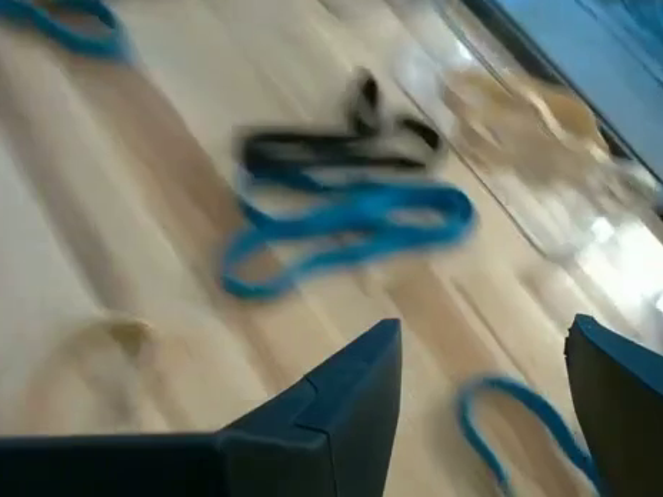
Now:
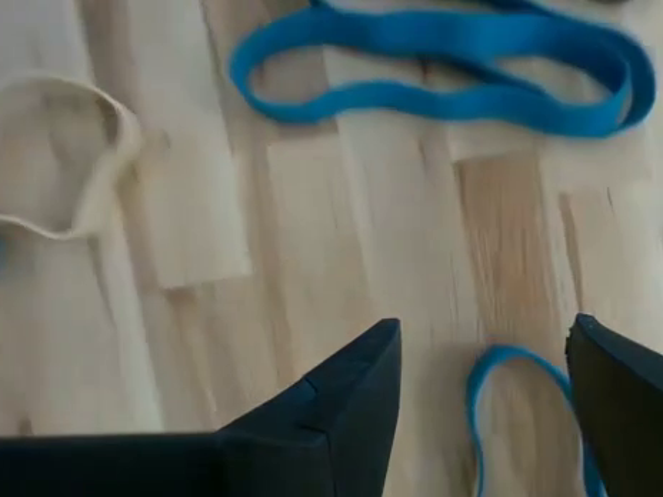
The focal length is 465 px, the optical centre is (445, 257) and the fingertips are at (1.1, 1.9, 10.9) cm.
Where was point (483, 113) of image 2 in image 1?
[385, 250]
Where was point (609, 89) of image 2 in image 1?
[447, 210]
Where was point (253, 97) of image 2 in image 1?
[239, 285]
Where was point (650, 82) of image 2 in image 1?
[466, 199]
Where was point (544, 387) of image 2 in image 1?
[515, 411]
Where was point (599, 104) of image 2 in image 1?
[448, 219]
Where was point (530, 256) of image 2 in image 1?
[456, 326]
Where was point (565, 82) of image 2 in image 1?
[421, 217]
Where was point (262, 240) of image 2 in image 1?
[272, 377]
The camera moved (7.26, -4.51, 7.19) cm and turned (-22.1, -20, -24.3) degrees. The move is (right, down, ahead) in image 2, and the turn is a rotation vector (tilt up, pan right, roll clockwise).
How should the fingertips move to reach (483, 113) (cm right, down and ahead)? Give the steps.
Match in image 1: (385, 250)
Lens distortion: small
Corrected for the turn = (385, 250) rotated by (22.1, 20, 24.3) degrees = (599, 71)
Shift in x = 599 − 483 = 116 px
Pixels from centre = 599 − 445 = 154 px
Depth = (focal length × move right − pixels from centre × move ahead) ÷ shift = (465 × 7.26 − 154 × 7.19) ÷ 116 = (3375.9 − 1107.26) ÷ 116 = 2268.64 ÷ 116 = 19.6 cm
Right of the camera = (x − centre x) × depth ÷ focal length = (483 − 445) × 19.6 ÷ 465 = 1.6 cm
Down from the camera = (y − centre y) × depth ÷ focal length = (113 − 257) × 19.6 ÷ 465 = -6.1 cm
Offset = (right, down, depth) − fingertips = (1.6, -6.1, 19.6) − (1.1, 1.9, 10.9) = (0.5, -8.0, 8.7) cm
Would closing now pinch that exact spot? no
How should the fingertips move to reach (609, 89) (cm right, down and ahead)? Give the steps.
Match in image 1: (447, 210)
Lens distortion: small
Corrected for the turn = (447, 210) rotated by (22.1, 20, 24.3) degrees = (692, 49)
Shift in x = 692 − 609 = 83 px
Pixels from centre = 692 − 445 = 247 px
Depth = (focal length × move right − pixels from centre × move ahead) ÷ shift = (465 × 7.26 − 247 × 7.19) ÷ 83 = (3375.9 − 1775.93) ÷ 83 = 1599.97 ÷ 83 = 19.3 cm
Right of the camera = (x − centre x) × depth ÷ focal length = (609 − 445) × 19.3 ÷ 465 = 6.8 cm
Down from the camera = (y − centre y) × depth ÷ focal length = (89 − 257) × 19.3 ÷ 465 = -7.0 cm
Offset = (right, down, depth) − fingertips = (6.8, -7.0, 19.3) − (1.1, 1.9, 10.9) = (5.7, -8.9, 8.4) cm
Would closing now pinch that exact spot? no
